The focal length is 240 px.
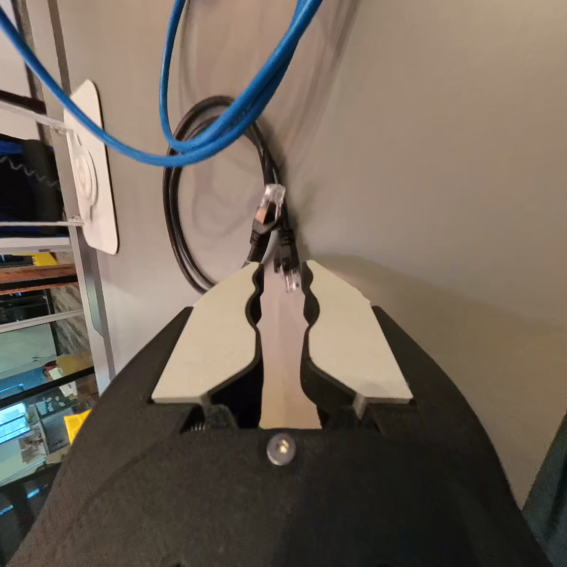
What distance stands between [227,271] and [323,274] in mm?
115

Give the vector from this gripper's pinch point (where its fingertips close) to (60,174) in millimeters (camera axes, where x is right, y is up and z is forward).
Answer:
(-462, 215, 351)

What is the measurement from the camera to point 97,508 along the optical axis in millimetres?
41

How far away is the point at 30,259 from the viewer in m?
3.96

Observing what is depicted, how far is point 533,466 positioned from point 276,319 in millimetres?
145

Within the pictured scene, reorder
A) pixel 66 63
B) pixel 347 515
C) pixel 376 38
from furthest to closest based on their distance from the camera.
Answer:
pixel 66 63 > pixel 376 38 > pixel 347 515

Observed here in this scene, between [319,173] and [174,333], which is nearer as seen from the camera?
[174,333]

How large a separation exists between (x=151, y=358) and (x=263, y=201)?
0.343 ft

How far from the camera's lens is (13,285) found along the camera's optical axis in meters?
1.44

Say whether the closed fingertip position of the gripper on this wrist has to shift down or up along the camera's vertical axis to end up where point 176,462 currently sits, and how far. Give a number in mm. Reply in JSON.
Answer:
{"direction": "down", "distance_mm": 46}

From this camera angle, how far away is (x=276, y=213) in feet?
0.47

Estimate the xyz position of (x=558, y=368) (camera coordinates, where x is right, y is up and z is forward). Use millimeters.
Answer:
(104, -32, 90)

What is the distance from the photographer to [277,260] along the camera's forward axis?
15.3 cm

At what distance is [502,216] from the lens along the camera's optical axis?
0.303ft

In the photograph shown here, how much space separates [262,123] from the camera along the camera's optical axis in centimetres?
15.5

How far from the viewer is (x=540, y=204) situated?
8.6 cm

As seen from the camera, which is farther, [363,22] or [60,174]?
[60,174]

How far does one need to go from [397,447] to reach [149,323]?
35.6cm

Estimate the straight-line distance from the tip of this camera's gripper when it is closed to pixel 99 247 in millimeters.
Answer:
409

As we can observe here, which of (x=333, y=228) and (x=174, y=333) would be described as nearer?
(x=174, y=333)

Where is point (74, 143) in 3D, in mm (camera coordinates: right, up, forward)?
(-328, 221, 374)

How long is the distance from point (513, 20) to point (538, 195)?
0.198ft

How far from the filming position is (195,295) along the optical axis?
0.809 ft

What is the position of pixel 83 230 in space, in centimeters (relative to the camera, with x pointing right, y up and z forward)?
(-37.3, 9.8, 44.4)

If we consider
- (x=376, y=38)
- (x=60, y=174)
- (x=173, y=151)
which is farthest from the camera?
(x=60, y=174)

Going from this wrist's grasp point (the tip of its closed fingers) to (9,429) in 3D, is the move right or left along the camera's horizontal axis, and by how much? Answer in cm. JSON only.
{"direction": "left", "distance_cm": 511.9}

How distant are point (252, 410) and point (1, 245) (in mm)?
4118
